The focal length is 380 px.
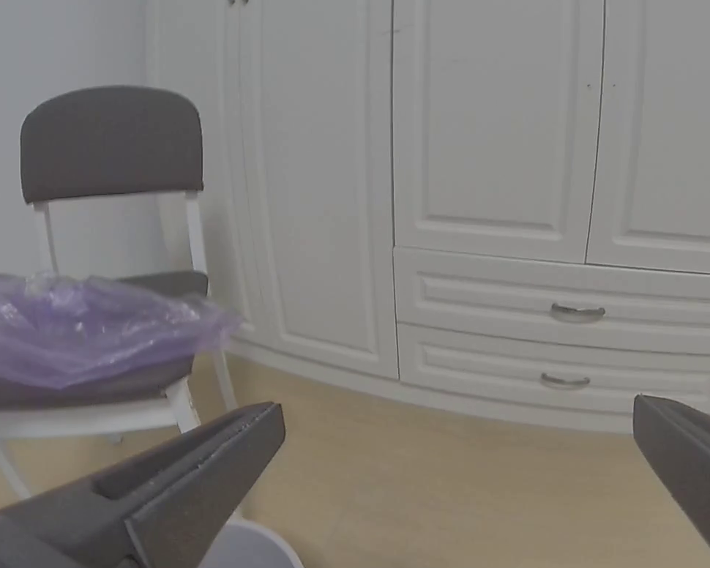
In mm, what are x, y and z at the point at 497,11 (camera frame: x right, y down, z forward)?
(232, -478, 526)

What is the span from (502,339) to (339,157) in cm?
53.1

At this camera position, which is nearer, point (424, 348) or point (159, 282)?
point (159, 282)

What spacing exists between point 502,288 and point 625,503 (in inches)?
20.74

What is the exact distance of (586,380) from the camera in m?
0.734

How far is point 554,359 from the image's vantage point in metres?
0.748

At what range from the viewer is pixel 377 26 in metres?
0.639

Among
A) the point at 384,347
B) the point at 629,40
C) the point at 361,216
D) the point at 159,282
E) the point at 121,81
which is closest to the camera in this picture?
the point at 629,40

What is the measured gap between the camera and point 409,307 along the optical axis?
0.860m

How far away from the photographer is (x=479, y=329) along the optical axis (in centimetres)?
80.0

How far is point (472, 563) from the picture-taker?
0.591 m

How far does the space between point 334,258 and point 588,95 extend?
0.647 meters

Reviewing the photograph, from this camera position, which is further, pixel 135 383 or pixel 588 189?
pixel 588 189

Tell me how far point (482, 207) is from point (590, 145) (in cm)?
23.7

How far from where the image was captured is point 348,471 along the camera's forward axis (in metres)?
0.833

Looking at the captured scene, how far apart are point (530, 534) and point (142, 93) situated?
1.107 meters

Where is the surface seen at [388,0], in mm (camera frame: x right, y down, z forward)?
(39, -538, 606)

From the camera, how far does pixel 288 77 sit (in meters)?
0.775

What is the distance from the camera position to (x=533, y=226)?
660mm

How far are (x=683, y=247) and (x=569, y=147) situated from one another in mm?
296

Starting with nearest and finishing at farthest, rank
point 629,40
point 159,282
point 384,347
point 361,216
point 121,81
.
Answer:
point 629,40
point 159,282
point 361,216
point 384,347
point 121,81

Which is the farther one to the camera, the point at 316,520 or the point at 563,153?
the point at 316,520

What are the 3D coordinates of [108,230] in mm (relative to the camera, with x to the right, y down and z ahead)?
(-841, -147, 1214)
